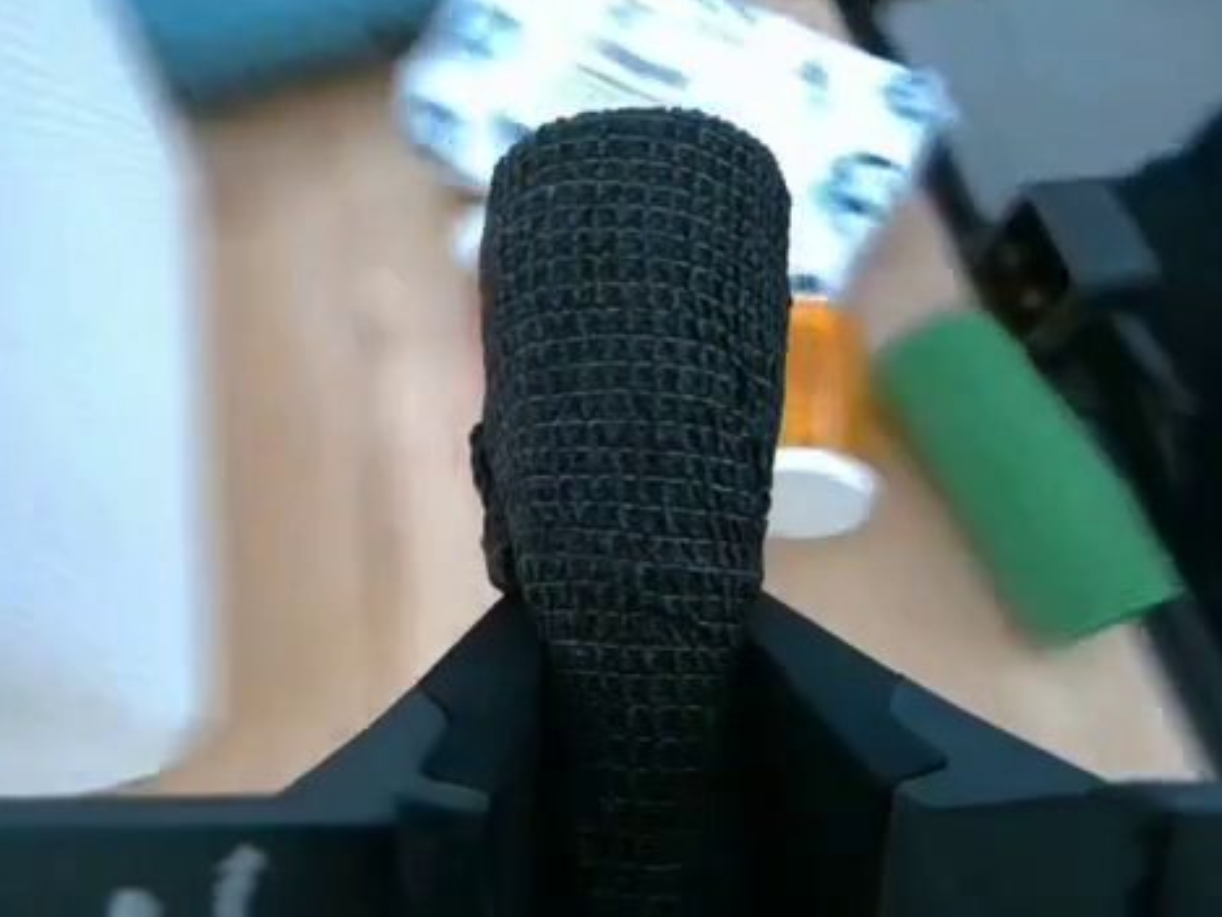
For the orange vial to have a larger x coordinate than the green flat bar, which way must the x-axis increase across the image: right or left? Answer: left
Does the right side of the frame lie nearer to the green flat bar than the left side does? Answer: yes
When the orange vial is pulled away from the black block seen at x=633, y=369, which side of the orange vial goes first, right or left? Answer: right
